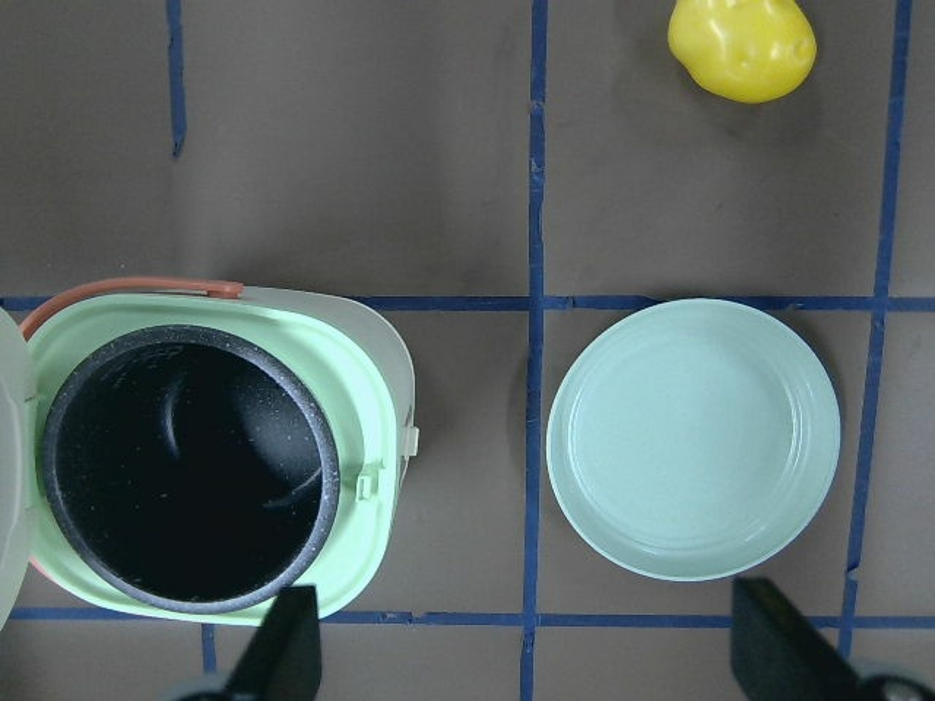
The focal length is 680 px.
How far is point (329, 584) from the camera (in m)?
0.330
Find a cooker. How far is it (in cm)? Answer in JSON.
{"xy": [364, 438], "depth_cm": 31.2}
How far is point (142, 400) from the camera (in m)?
0.378
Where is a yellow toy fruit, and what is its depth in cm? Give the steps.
Location: (739, 46)
Opposite edges: (671, 52), (817, 52)
Span in the image = 817 - 671 = 146 px
Real span ≈ 8.7 cm
Distance from the camera = focal length · real span / span in the image = 680 · 8.7 / 146 = 40.5 cm
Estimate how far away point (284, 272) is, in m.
0.481
